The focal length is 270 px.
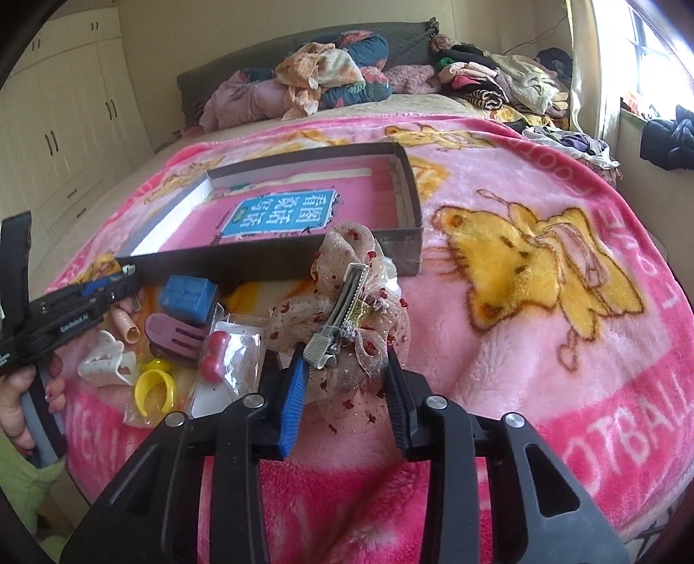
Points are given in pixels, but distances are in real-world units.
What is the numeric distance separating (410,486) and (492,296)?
0.128 meters

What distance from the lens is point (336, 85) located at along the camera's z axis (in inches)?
37.41

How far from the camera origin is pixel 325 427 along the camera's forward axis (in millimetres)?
125

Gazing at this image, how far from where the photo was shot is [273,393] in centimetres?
8.3

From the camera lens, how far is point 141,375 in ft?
0.456

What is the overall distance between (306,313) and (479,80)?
5.489 feet

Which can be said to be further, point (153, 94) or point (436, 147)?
point (153, 94)

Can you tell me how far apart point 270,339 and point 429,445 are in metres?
0.093

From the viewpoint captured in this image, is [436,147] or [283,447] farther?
[436,147]

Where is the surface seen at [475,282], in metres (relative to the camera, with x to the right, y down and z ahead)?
(0.091, -0.002, 0.169)

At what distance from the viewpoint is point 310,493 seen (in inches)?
3.96

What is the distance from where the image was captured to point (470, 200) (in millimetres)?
251

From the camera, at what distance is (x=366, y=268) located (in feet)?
0.393

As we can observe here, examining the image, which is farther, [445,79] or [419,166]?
[445,79]

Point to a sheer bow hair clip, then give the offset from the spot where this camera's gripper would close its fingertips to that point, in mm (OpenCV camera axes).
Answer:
(347, 269), offset (0, -44, -8)

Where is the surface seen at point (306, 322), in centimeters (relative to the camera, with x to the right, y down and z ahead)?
(-1.8, 1.8, 12.7)

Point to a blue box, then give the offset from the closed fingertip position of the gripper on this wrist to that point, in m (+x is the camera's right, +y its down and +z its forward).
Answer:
[187, 297], offset (-0.118, -0.027, 0.045)

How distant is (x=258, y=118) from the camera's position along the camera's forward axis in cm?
111.4

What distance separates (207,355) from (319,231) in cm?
14.6
